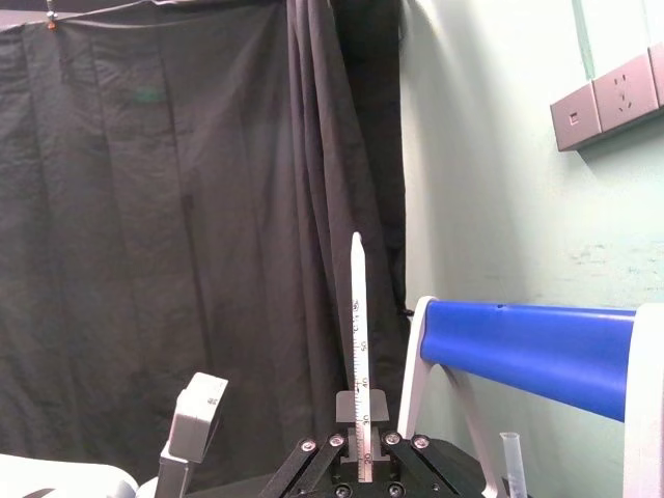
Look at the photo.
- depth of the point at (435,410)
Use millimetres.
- About 1233 millimetres
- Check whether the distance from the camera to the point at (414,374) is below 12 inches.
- No
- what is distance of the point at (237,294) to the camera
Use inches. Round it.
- About 46 inches
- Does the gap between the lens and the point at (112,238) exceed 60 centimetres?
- Yes
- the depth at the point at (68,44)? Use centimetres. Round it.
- About 117 centimetres
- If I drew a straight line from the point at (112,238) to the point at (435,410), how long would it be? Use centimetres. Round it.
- About 107 centimetres
